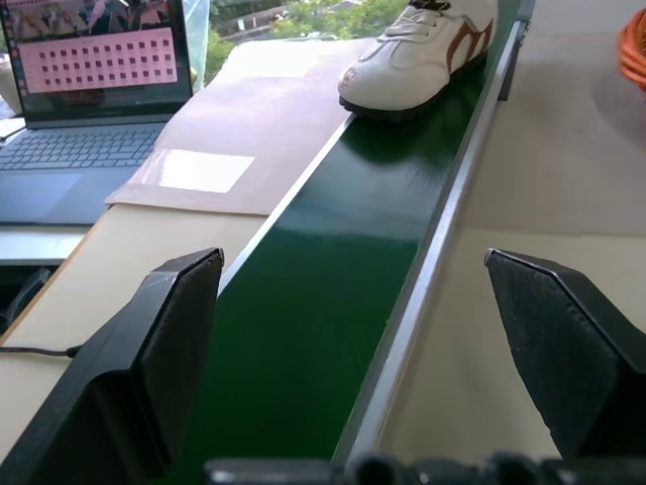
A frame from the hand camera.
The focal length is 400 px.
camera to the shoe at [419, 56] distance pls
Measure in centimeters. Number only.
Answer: 26.5
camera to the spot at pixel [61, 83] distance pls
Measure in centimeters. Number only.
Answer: 64.4
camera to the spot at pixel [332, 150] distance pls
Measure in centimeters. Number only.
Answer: 25.6
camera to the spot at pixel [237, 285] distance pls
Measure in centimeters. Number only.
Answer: 16.8
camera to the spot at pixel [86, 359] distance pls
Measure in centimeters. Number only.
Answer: 6.1
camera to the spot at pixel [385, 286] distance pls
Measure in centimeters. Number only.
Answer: 15.9
